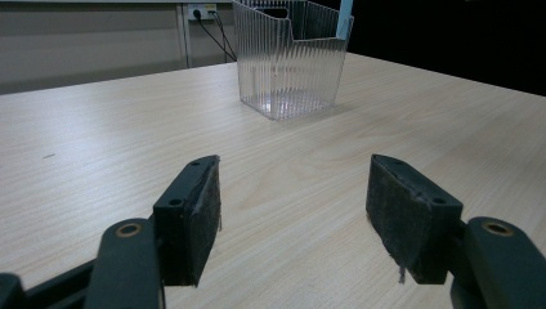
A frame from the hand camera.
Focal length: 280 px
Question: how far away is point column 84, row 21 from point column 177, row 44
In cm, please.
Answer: 43.8 cm

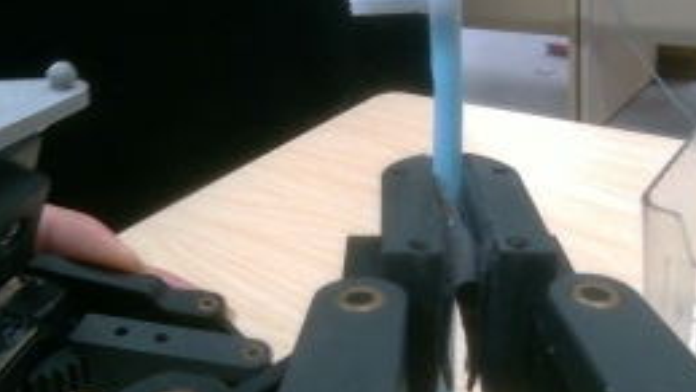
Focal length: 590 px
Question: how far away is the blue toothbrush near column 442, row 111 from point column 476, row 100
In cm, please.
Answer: 221.8 cm

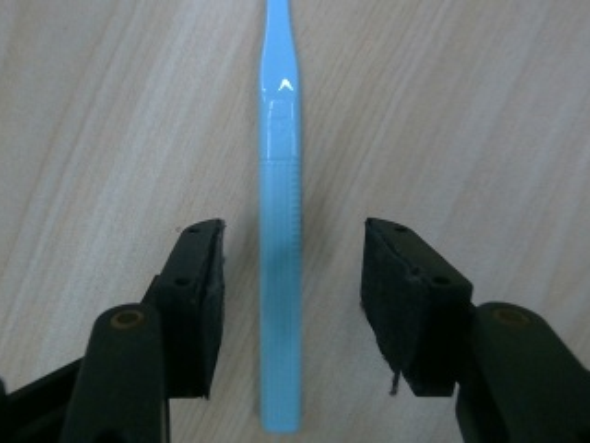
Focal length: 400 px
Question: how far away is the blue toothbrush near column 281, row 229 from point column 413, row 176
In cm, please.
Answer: 4.7 cm

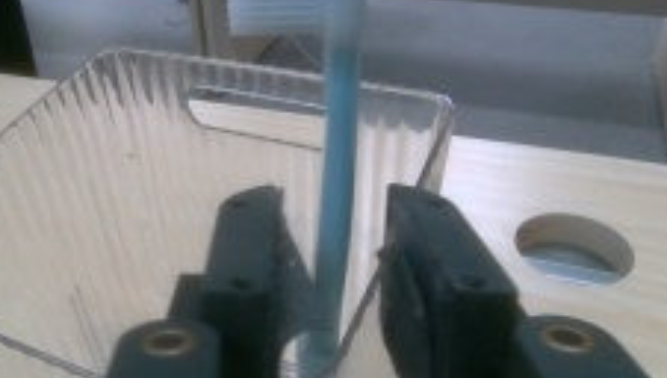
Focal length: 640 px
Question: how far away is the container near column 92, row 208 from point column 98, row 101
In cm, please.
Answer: 3.3 cm

